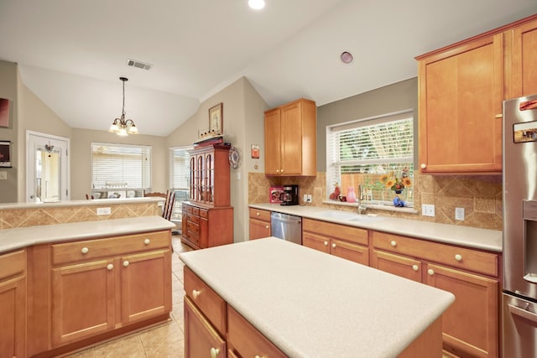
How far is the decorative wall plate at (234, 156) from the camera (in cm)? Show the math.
Endpoints: (233, 145), (235, 168)
Actual size ≈ 39.4 cm
Size in pixels = √((235 − 233)² + (168 − 145)²) = 23 px
Focal length ≈ 250 px
Distance from the camera = focal length × actual size / size in pixels = 250 × 39.4 / 23 = 428.3 cm
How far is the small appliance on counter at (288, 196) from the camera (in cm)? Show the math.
Endpoints: (290, 184), (290, 205)
Actual size ≈ 33.9 cm
Size in pixels = 205 − 184 = 21 px
Distance from the camera = focal length × actual size / size in pixels = 250 × 33.9 / 21 = 403.6 cm
